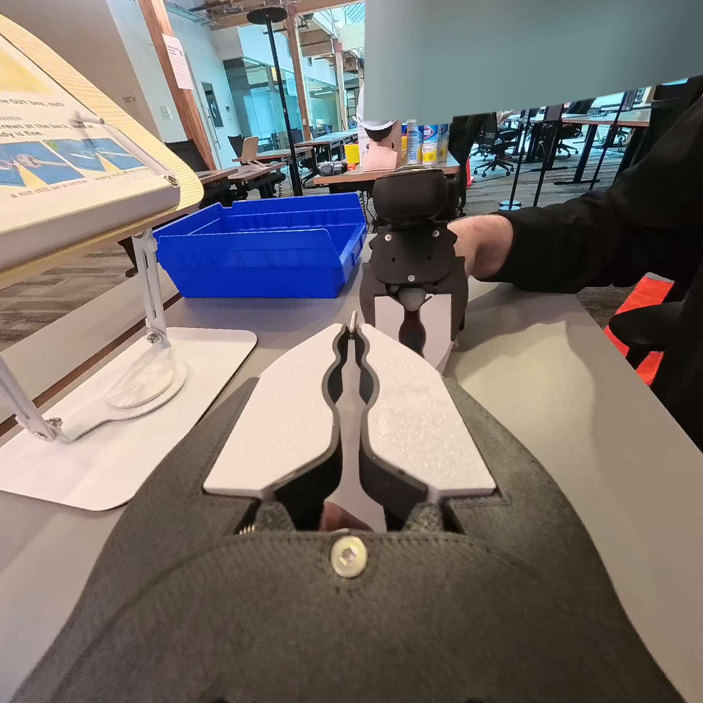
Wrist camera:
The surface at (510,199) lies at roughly 332.2 centimetres from the camera.
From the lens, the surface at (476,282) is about 43.1 centimetres away.
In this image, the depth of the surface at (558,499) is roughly 6.1 centimetres.
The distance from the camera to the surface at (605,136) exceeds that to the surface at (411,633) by 422.7 centimetres.
